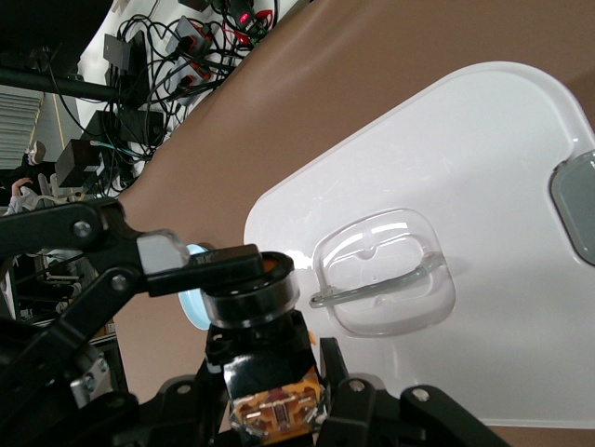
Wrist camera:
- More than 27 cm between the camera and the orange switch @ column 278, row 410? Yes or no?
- no
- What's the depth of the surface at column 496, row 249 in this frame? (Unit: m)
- 0.232 m
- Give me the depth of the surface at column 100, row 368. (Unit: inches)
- 4.9 in
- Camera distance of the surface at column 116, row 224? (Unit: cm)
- 11.2 cm
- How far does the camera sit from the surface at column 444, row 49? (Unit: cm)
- 39.5 cm
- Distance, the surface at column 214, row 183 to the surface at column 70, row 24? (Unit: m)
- 0.487 m
